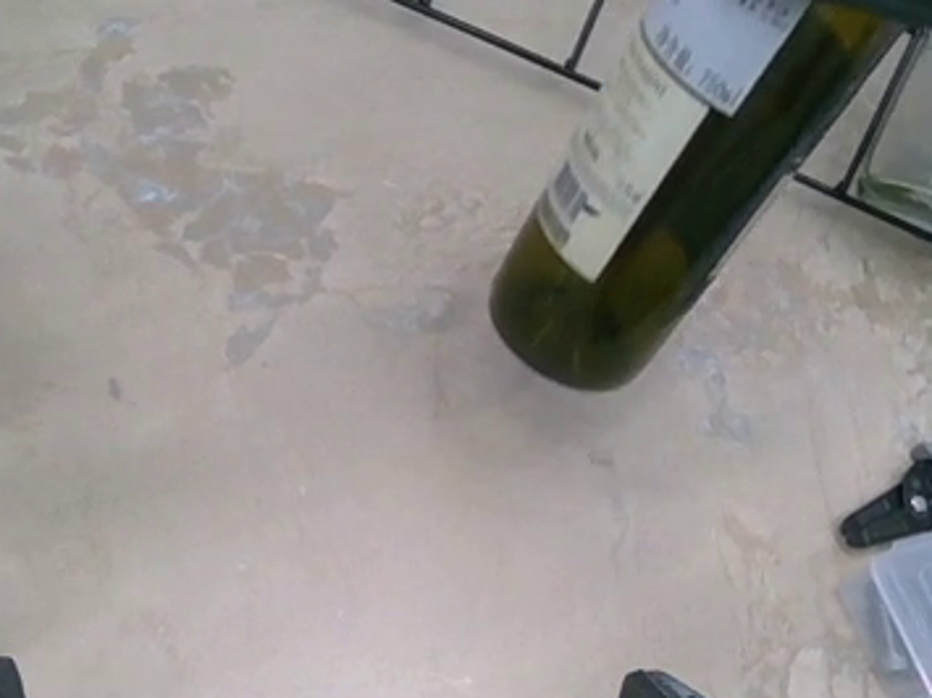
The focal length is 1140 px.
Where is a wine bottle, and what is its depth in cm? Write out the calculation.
Location: (749, 61)
Endpoints: (615, 71), (779, 180)
Apparent span = √((779 - 615)² + (180 - 71)²) = 197 px
Actual span ≈ 6.7 cm
Distance = focal length · actual span / apparent span = 1140 · 6.7 / 197 = 38.8 cm
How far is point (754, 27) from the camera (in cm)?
34.7
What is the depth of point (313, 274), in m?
0.542
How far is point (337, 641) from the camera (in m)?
0.472
